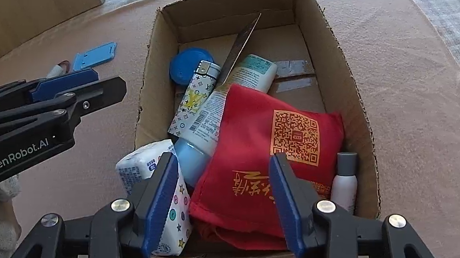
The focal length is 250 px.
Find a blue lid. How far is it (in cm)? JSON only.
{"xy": [187, 66], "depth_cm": 26.2}
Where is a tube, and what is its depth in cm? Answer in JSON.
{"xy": [217, 113], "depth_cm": 21.3}
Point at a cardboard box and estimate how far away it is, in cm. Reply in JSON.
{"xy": [341, 66], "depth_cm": 18.2}
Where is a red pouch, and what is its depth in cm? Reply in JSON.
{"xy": [269, 138], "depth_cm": 16.5}
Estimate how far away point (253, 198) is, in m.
0.149
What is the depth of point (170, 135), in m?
0.239
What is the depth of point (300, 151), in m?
0.156
